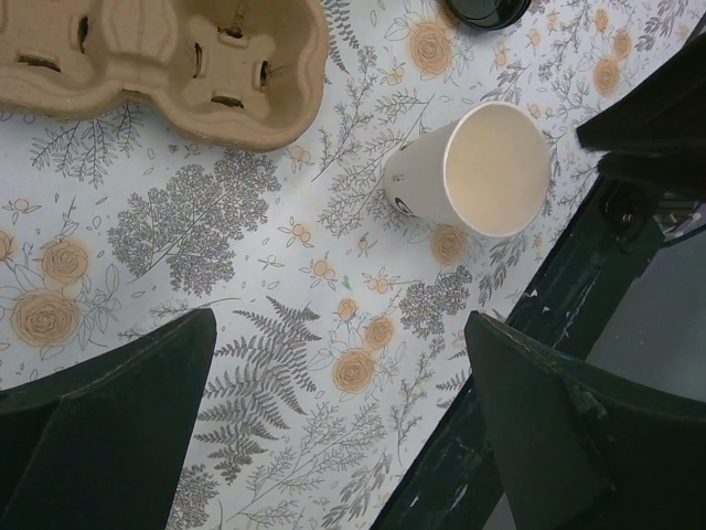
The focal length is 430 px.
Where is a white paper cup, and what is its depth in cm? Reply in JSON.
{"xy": [477, 176], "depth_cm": 33.2}
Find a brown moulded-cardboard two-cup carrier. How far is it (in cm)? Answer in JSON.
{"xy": [232, 69], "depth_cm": 29.1}
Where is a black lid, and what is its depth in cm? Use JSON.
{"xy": [487, 17], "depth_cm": 38.7}
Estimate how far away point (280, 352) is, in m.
0.36
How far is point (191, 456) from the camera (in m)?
0.34
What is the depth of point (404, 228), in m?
0.39
